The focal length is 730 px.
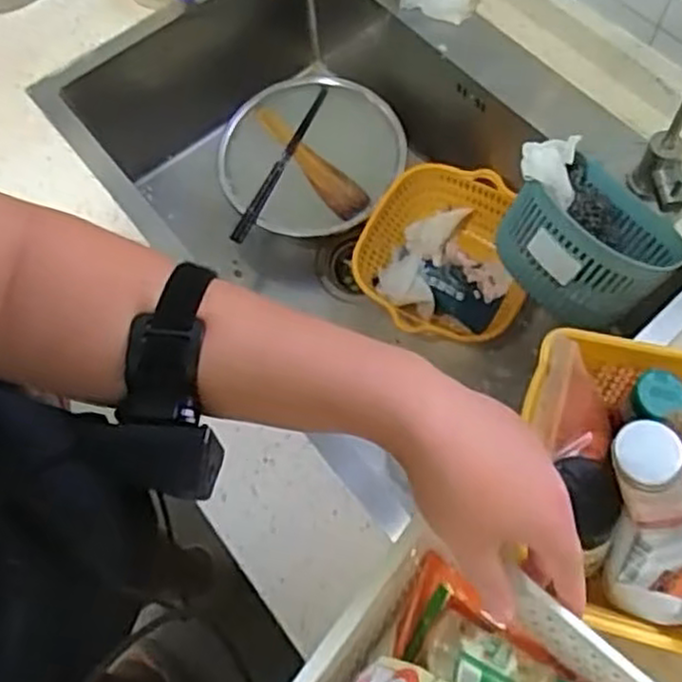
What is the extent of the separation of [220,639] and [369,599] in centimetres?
87.8

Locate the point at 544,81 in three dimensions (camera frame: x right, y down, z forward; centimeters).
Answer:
(22.4, -28.5, 75.7)

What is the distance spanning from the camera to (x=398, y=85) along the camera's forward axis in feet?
3.098

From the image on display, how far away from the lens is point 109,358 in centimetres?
37.9

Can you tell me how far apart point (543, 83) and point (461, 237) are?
22.6 cm

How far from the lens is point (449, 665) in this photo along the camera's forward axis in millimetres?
529

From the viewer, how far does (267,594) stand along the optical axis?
1.993 feet

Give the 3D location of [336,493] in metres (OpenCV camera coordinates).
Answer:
(-0.002, 0.114, 0.624)

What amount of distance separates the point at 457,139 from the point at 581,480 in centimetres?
51.1

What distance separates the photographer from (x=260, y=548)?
2.017 feet

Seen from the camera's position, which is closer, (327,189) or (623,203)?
(623,203)

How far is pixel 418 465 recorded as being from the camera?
39.4 centimetres

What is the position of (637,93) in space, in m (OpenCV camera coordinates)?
(0.308, -0.256, 0.713)

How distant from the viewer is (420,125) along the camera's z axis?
0.949m

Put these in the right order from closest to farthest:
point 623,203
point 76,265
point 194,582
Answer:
point 76,265 → point 623,203 → point 194,582

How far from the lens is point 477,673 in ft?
1.709

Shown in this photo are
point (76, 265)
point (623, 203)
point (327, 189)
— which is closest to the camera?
point (76, 265)

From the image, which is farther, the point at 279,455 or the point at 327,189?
the point at 327,189

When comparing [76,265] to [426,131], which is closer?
[76,265]

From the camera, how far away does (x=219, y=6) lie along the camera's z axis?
3.125 ft

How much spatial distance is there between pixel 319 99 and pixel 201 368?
0.637m

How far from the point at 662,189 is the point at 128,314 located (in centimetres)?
48.8

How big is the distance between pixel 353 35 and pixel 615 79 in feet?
1.261
